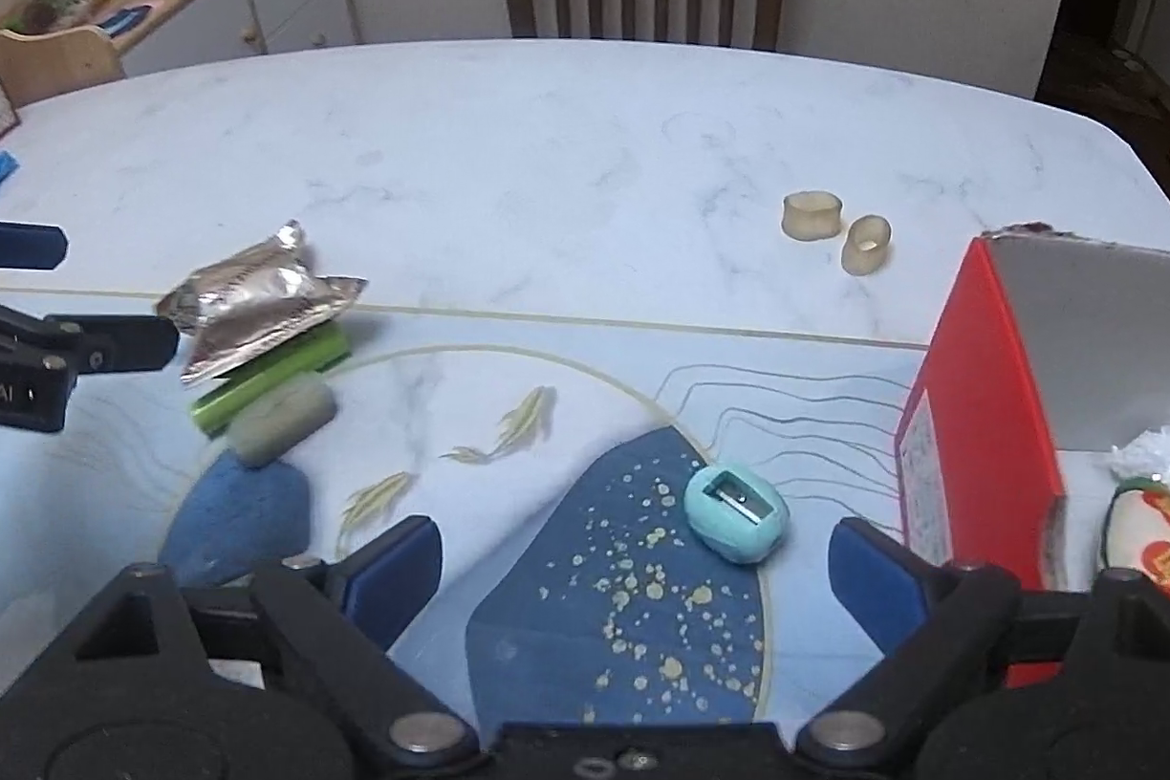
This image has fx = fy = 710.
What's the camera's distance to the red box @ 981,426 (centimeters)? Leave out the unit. 18.8
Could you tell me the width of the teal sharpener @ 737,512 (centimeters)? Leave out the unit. 4.0
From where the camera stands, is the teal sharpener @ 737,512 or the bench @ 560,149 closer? teal sharpener
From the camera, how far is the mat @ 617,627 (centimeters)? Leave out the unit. 23.4
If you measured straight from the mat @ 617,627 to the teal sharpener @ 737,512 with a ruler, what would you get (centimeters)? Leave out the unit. 5.8
